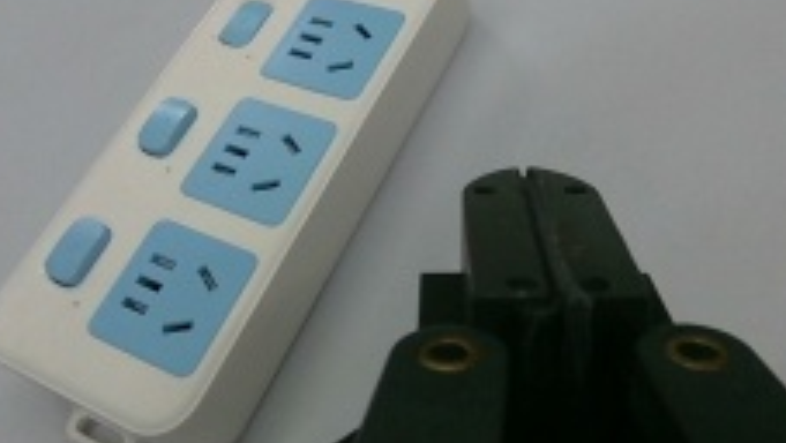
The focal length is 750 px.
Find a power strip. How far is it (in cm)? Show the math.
Location: (230, 171)
Edges: (130, 120), (348, 241)
Apparent span = √((348 - 130)² + (241 - 120)²) = 249 px
True span ≈ 7.4 cm
Distance from the camera = focal length × true span / apparent span = 750 × 7.4 / 249 = 22.3 cm
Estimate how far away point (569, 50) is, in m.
0.249
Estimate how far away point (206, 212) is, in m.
0.199
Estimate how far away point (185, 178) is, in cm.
20.6
